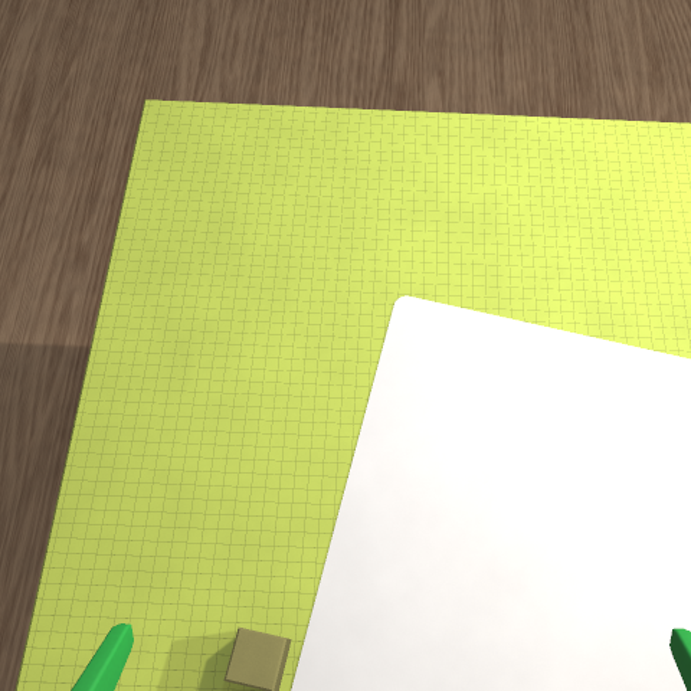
How far do I need to slide sideways to line up with the cube?
=> 7.7 cm to the left
How far does the spot at 405,220 sit to either side of the jaws?
=> 0.3 cm to the right
does the spot at 331,314 fall within 20 cm of gripper tips
(Y/N)
=> N
How far forward is the cube, measured from the fingertips along where the gripper points?
=> about 19.4 cm
You're trying to reach the spot at 331,193. Move left or right?
=> left
Robot, how far up or down in your own frame do you need to shift to line up with the cube?
=> 19.7 cm down
Report the distance the spot at 331,193 lies ahead of the fingertips along the gripper's heading.
=> about 44.4 cm
